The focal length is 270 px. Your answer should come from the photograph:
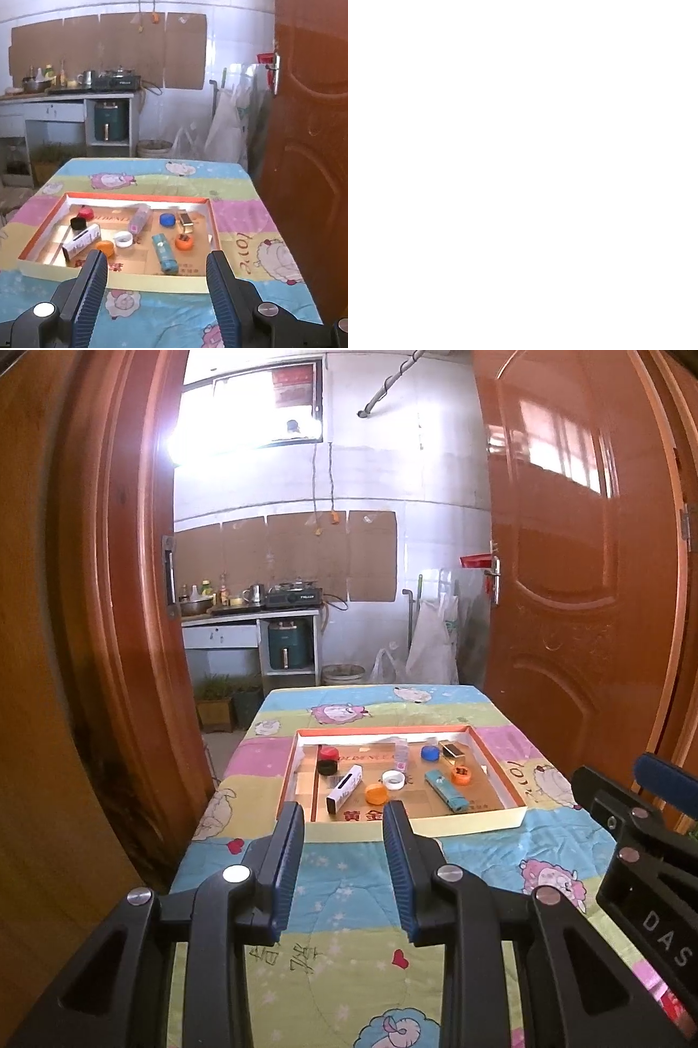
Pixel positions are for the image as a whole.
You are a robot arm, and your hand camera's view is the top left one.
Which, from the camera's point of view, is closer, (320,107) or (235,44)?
(320,107)

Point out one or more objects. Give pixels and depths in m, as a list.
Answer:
- kitchen counter (65, 97): 1.718 m
- tray (155, 284): 0.340 m

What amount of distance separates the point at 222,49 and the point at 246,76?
300 millimetres

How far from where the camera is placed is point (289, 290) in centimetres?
35.3

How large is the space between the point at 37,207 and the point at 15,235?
0.362ft

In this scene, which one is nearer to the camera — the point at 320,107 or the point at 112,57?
the point at 320,107

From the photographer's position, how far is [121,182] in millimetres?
676

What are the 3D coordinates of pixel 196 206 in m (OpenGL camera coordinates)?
(0.044, -0.064, -0.543)

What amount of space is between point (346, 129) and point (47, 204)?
2.490 feet

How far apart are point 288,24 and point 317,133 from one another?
1.597 ft

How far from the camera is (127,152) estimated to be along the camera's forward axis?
1981 millimetres

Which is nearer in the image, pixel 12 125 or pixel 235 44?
pixel 12 125

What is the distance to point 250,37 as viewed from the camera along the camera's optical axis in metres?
2.057

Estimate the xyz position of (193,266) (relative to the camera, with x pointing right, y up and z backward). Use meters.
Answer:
(0.030, -0.140, -0.397)

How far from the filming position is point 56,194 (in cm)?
59.4

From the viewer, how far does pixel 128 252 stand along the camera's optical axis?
421mm

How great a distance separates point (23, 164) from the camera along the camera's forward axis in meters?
2.020

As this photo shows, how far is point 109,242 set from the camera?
419 millimetres
